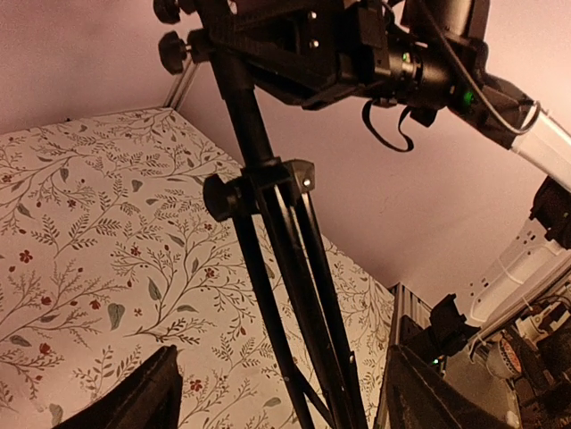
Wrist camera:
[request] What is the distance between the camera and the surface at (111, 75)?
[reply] That's 490 mm.
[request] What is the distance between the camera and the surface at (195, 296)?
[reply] That's 366 mm.
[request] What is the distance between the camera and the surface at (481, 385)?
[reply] That's 560 mm.
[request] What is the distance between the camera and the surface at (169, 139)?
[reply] That's 590 mm.
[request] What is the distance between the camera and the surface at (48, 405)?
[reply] That's 173 mm.
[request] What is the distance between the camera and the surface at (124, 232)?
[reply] That's 366 mm.
